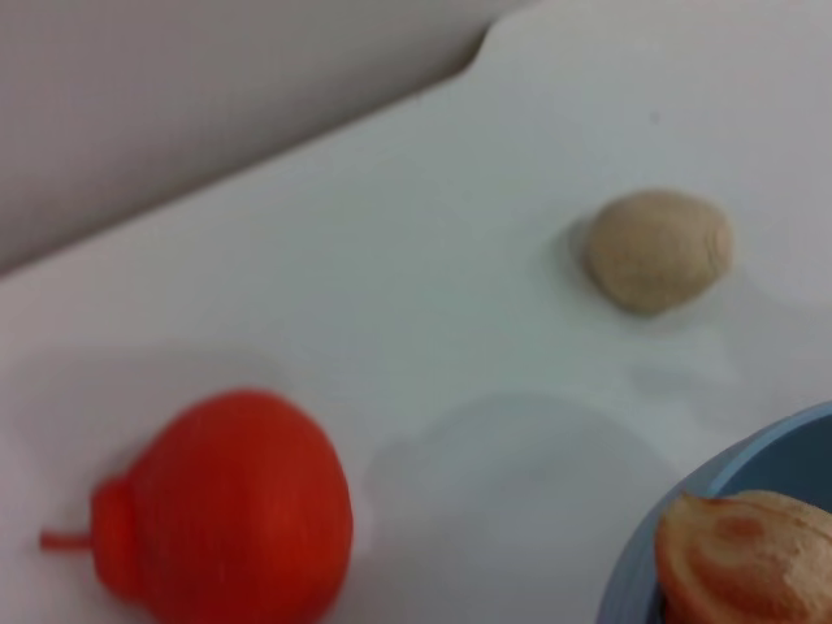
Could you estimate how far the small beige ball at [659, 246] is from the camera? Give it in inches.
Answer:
14.0 inches
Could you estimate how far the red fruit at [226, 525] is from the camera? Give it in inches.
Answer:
9.5 inches
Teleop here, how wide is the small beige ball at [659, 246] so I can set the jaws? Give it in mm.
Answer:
64 millimetres
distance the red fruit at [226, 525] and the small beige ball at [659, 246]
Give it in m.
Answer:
0.224 metres
